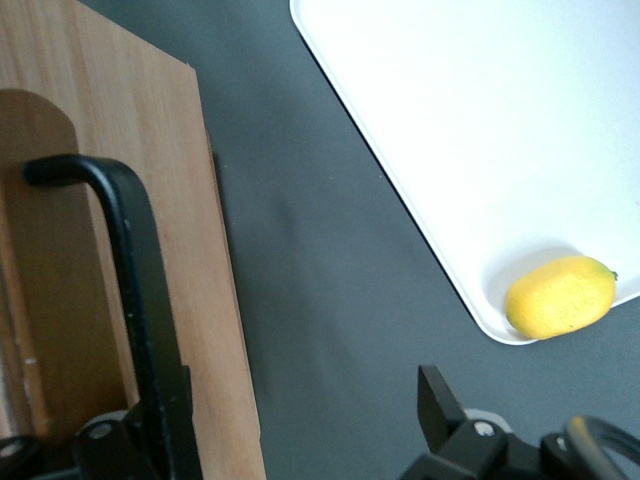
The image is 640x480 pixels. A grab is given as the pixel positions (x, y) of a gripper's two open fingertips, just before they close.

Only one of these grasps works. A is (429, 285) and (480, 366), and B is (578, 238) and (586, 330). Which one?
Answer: B

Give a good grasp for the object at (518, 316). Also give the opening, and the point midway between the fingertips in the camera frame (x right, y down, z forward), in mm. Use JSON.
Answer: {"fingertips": [[513, 256], [594, 328]], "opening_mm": 87, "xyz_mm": [190, 43, 318]}

